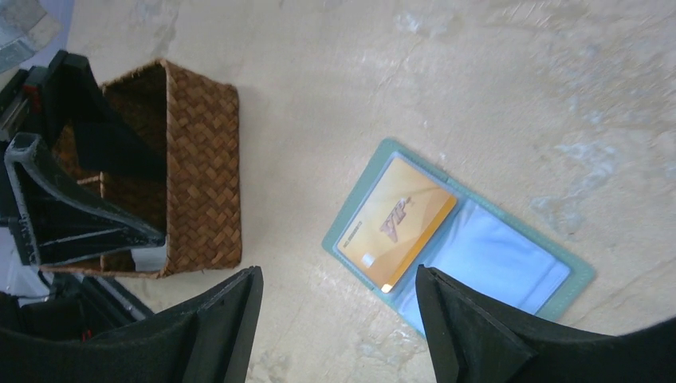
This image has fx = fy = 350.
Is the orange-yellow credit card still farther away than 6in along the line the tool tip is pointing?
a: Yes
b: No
b: No
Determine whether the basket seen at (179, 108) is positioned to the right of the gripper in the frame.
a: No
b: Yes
a: No
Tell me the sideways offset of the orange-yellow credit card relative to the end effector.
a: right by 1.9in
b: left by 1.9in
a: right by 1.9in
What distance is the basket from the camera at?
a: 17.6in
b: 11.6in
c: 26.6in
b: 11.6in
